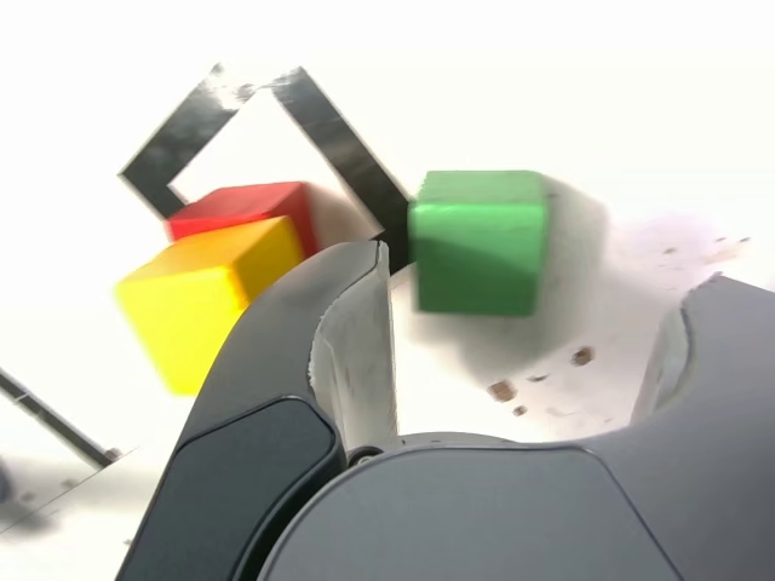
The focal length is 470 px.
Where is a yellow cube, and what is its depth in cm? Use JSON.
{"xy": [184, 299], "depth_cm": 12.6}
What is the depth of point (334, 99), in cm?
17.2
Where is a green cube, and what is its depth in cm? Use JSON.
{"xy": [477, 223], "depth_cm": 14.2}
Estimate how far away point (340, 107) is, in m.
0.172
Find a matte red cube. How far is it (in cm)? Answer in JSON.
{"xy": [240, 205], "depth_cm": 16.8}
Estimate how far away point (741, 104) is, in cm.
14.9
